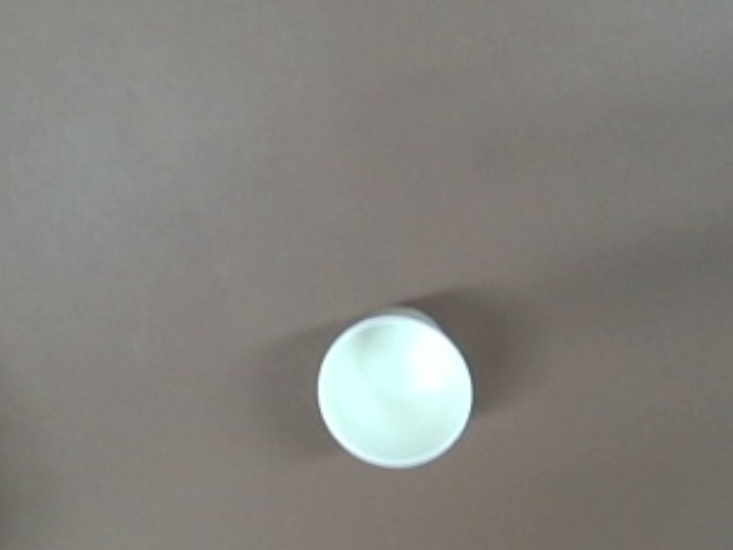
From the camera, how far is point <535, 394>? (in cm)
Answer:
53.8
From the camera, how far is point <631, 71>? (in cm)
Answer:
51.1
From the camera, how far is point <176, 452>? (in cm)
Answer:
54.6
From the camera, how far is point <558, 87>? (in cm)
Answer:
51.3
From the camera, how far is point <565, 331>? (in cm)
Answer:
53.2
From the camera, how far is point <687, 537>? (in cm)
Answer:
54.8
